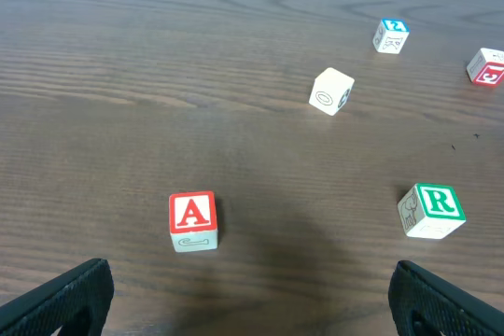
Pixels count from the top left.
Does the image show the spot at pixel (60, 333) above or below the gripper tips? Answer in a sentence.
The spot at pixel (60, 333) appears below the gripper tips in the image.

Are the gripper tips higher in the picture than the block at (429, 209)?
No.

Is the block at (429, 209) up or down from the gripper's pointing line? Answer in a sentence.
In the tool frame, the vertical direction toward the block at (429, 209) is down.

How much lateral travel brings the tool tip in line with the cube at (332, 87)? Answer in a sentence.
Measured sideways from the fingers, the position of the cube at (332, 87) is 8.0 cm right.

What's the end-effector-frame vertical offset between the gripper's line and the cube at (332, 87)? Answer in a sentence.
Measured in the wrist cam image, the cube at (332, 87)'s vertical distance from the end effector's aim line is 1.5 cm up.

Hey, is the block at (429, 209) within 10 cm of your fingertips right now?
no

